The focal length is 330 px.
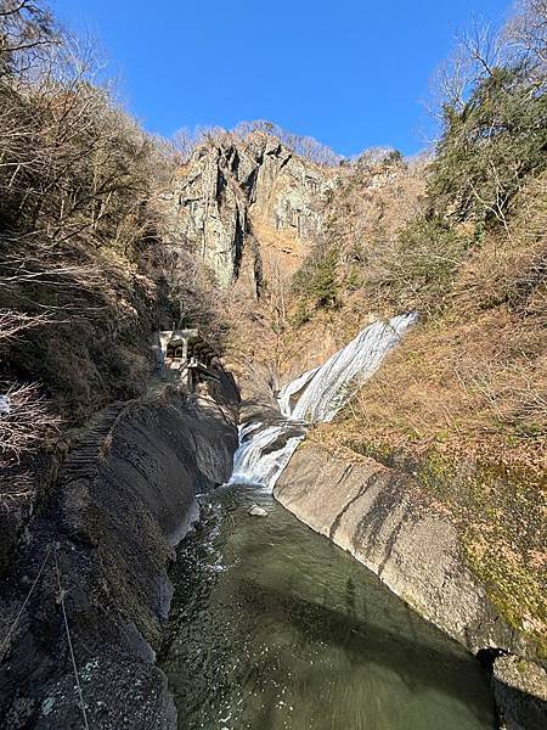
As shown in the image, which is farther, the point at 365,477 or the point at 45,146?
the point at 365,477

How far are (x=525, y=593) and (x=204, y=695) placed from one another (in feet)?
15.9

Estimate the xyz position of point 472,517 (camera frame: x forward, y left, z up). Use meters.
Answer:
(6.30, -3.74, -2.87)

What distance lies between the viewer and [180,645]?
523cm

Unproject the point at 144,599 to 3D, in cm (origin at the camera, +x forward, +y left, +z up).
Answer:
(536, 207, -375)

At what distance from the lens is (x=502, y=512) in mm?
5980

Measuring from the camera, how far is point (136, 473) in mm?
7715

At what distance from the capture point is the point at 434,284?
14.5 metres

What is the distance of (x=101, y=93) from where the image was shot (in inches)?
354

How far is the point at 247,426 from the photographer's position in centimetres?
1959

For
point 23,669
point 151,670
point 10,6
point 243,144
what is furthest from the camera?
point 243,144

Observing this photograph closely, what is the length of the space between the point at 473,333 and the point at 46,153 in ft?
39.3

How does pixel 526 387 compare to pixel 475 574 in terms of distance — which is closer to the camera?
pixel 475 574

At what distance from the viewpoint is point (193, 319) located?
89.5ft

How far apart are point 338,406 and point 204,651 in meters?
11.1

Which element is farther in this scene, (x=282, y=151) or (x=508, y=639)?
(x=282, y=151)

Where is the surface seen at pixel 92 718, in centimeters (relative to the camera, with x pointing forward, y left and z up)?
(319, 172, -336)

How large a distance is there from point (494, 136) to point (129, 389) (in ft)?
59.2

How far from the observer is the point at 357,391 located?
531 inches

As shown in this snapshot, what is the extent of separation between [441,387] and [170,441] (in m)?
8.67

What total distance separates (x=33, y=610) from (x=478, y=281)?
47.3 feet

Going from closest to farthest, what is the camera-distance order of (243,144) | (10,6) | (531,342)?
(10,6) < (531,342) < (243,144)

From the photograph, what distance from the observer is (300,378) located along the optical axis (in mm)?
26484
